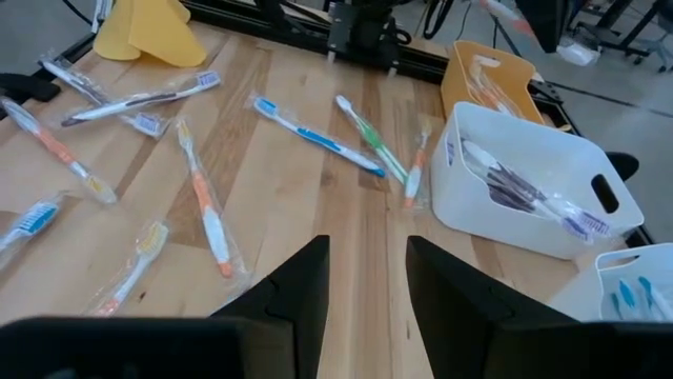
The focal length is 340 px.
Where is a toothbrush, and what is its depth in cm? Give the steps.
Location: (265, 106)
Edge pixels: (255, 101), (384, 176)
Span in the image = sqrt((384 - 255)**2 + (176 - 101)**2) = 149 px
Real span ~ 18.9 cm
Distance = focal length * real span / span in the image = 340 * 18.9 / 149 = 43.1 cm
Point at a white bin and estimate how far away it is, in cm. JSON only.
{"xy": [554, 158], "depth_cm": 43.6}
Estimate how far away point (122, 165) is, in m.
0.331
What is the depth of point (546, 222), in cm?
34.4
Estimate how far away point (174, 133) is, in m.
0.376
